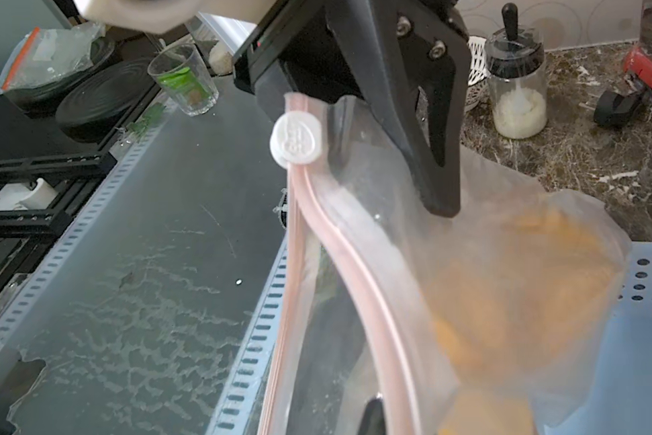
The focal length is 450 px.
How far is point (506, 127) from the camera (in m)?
0.538
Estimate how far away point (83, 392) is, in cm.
47.0
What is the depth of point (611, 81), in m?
0.563
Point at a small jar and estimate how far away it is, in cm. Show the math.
Pixel: (514, 52)
Endpoints: (512, 4), (521, 138)
Span in the image = sqrt((521 - 512)^2 + (138 - 4)^2) = 134 px
Physical span: about 14.8 cm
Depth = focal length * physical span / span in the image = 450 * 14.8 / 134 = 49.7 cm
